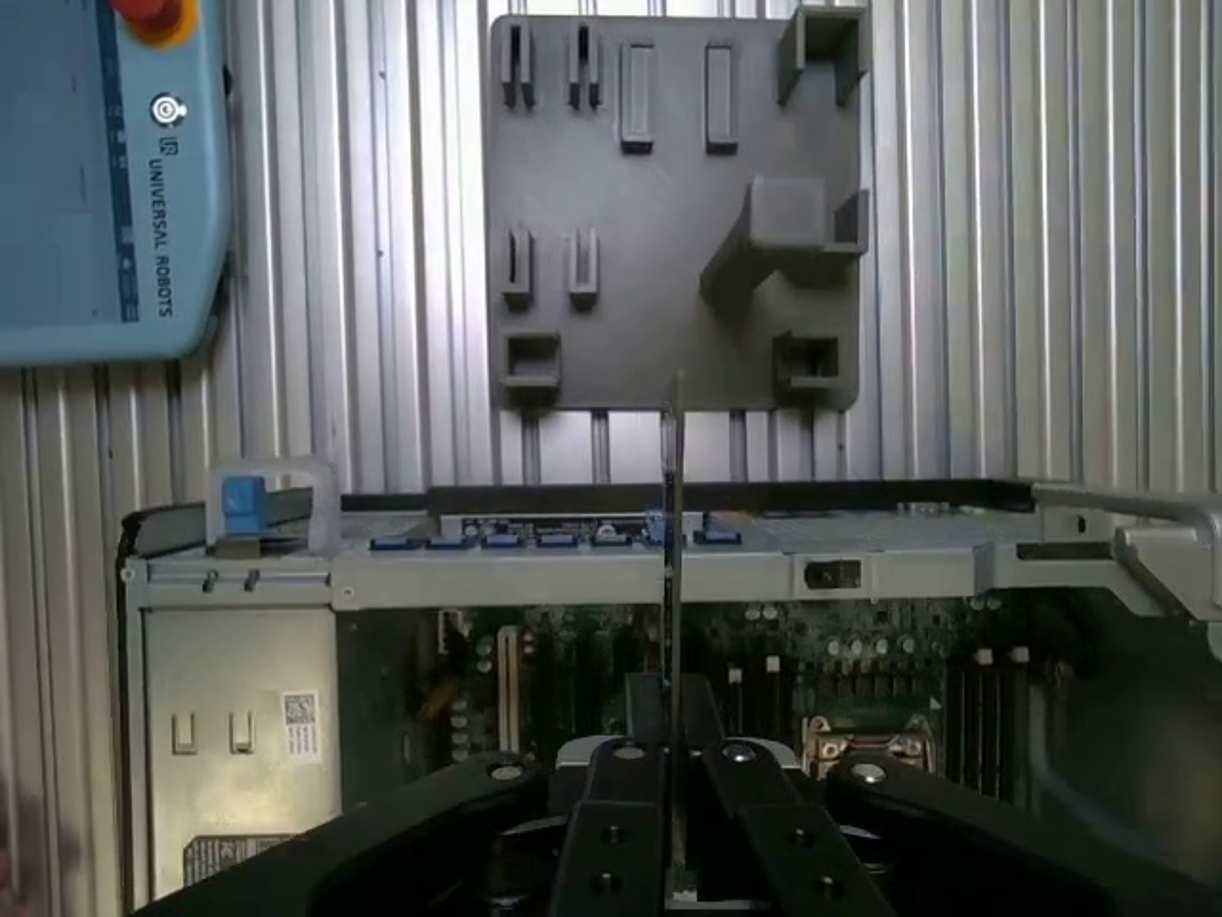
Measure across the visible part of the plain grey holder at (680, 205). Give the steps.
Actual span ≈ 20.3 cm
Edges: (487, 209), (867, 209)
Apparent span = 867 − 487 = 380 px
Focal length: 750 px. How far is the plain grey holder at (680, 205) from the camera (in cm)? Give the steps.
Depth = focal length × actual span / apparent span = 750 × 20.3 / 380 = 40.1 cm
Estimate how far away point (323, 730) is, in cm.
26.0
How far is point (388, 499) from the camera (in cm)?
41.7
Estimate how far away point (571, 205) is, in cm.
41.7
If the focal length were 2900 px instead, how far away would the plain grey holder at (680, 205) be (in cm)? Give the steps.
Depth = focal length × actual span / apparent span = 2900 × 20.3 / 380 = 154.9 cm
